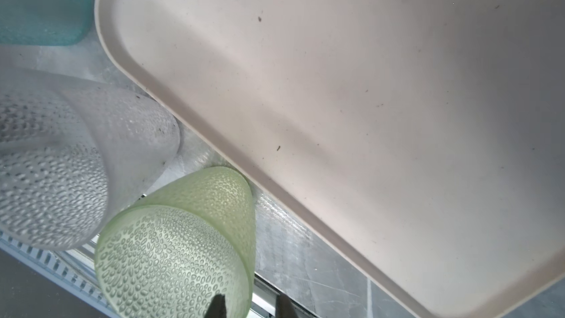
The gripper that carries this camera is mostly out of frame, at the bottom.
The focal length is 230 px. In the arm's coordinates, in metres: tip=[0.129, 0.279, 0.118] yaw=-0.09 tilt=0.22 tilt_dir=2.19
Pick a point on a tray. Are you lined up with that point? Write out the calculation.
Tray: at (390, 102)
Going straight down, the gripper lands at: (269, 201)
Offset right in the image ≈ 0.083 m
Offset up in the image ≈ 0.077 m
Image right, in the arm's axes = (cos(yaw), sin(yaw)) = (cos(-0.09), sin(-0.09)) = (0.996, -0.090)
Image up, in the arm's axes = (-sin(yaw), cos(yaw)) = (0.090, 0.996)
Move = offset right × image right + offset up × image up = 0.083 × (0.996, -0.090) + 0.077 × (0.090, 0.996) = (0.090, 0.069) m
New position = tip + move = (0.129, 0.279) + (0.090, 0.069) = (0.219, 0.348) m
Distance to move = √(0.090² + 0.069²) = 0.113 m
Lined up (within 0.02 m)? 0.113 ≥ 0.02, so no
